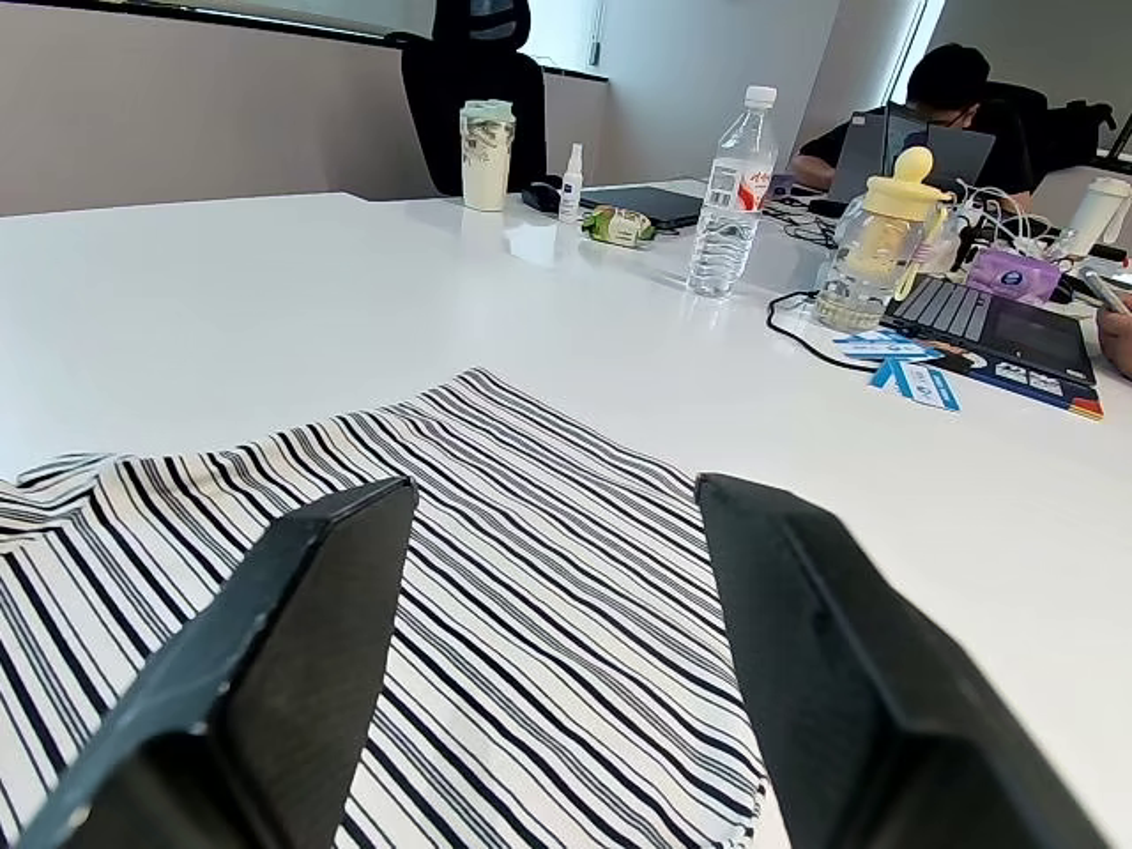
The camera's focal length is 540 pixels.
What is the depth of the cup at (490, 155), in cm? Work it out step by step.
Actual size ≈ 7.9 cm
Endpoints: (462, 155), (510, 155)
Size in the image = 510 - 462 = 48 px
Depth = focal length · actual size / size in the image = 540 · 7.9 / 48 = 88.9 cm
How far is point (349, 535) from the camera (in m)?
0.075
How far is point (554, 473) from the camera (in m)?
0.338
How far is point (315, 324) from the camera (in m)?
0.464
